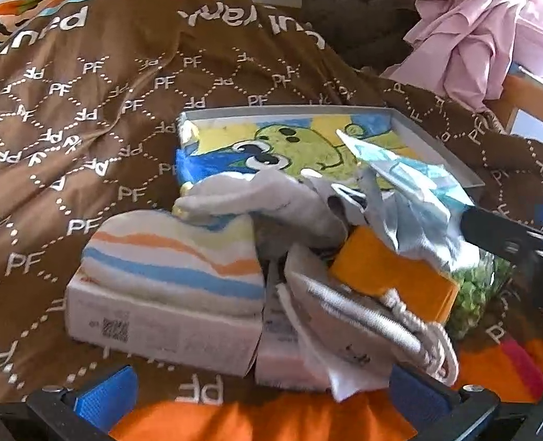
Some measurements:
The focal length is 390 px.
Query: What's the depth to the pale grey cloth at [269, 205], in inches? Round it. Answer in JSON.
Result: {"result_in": 10}
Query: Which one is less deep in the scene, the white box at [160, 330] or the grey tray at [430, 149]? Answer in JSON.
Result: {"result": "white box"}
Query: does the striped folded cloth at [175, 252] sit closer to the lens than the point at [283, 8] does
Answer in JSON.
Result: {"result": true}
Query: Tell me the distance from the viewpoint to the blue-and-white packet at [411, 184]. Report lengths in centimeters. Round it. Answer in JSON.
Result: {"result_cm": 21}
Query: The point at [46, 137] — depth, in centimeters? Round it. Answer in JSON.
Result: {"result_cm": 44}
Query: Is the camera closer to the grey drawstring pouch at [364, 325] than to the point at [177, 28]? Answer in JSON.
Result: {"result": true}
